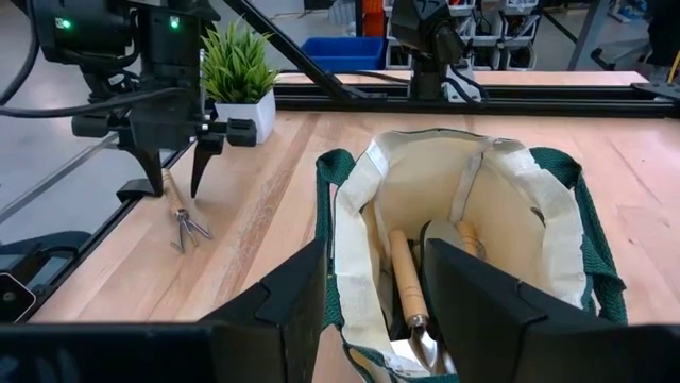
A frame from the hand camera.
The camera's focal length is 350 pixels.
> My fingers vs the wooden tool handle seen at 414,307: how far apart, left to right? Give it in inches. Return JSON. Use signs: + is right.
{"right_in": 1.7}
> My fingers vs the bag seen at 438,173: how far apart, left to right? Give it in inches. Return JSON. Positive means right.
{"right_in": 2.6}
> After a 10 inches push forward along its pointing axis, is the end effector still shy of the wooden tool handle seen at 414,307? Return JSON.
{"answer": false}
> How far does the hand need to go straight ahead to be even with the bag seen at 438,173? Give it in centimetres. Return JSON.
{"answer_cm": 16.5}
